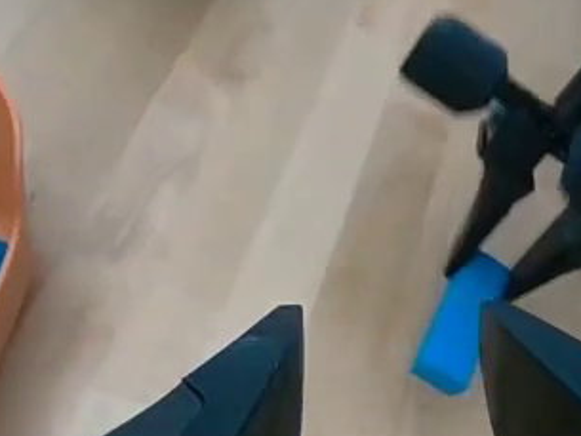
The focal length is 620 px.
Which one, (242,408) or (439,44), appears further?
(439,44)

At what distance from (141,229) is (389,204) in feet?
0.50

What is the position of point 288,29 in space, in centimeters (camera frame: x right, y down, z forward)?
(-0.1, -13.4, 44.4)

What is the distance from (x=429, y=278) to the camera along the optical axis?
14.60 inches

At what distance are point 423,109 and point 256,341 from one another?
0.37 m

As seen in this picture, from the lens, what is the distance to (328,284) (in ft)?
1.18

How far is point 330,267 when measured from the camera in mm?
365

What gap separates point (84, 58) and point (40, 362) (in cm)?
19.7

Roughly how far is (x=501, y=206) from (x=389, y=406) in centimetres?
12.9

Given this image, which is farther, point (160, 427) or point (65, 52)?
point (65, 52)

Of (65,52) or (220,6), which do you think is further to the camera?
(220,6)

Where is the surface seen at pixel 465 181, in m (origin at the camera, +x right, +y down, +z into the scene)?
(0.118, -0.024, 0.407)

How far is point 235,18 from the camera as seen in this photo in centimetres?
44.2

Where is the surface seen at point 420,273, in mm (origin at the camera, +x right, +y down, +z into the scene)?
(79, 34, 371)

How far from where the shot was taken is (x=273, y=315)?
0.326 ft

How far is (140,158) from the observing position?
379mm

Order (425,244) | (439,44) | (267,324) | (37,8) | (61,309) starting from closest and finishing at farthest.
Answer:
(267,324) → (439,44) → (61,309) → (425,244) → (37,8)

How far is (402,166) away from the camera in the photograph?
405 millimetres

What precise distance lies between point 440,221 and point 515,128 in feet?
0.46

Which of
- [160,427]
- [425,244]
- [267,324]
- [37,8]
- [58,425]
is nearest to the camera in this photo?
[160,427]

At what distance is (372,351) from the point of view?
0.34 metres

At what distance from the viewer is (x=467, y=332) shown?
0.915 ft

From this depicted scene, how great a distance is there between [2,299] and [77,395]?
0.07 m
